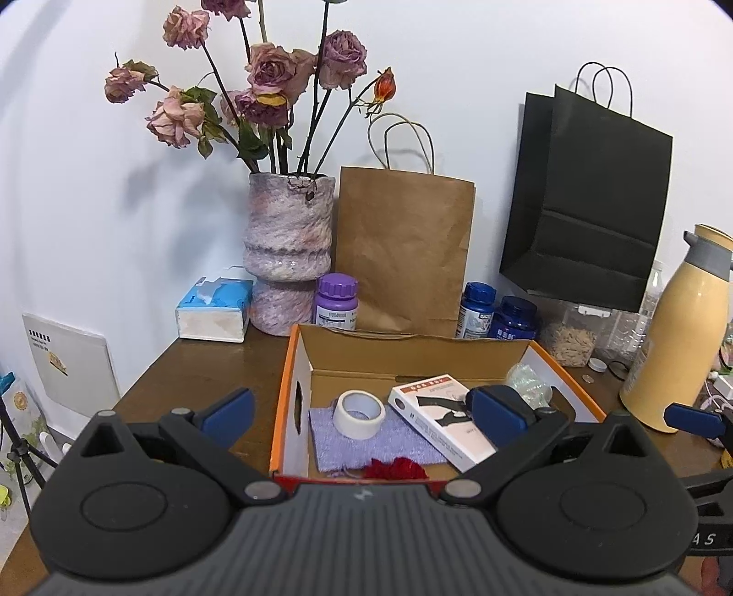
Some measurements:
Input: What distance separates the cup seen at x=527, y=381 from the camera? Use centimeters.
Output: 37.2 centimeters
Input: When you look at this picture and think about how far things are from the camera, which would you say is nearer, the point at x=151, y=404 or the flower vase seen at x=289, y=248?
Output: the point at x=151, y=404
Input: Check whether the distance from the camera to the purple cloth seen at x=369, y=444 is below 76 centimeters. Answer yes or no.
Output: yes
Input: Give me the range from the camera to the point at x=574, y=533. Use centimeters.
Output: 4.0 centimeters
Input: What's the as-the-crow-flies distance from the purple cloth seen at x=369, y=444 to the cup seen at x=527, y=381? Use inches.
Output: 8.0 inches
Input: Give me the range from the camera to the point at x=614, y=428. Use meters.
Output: 0.072 meters
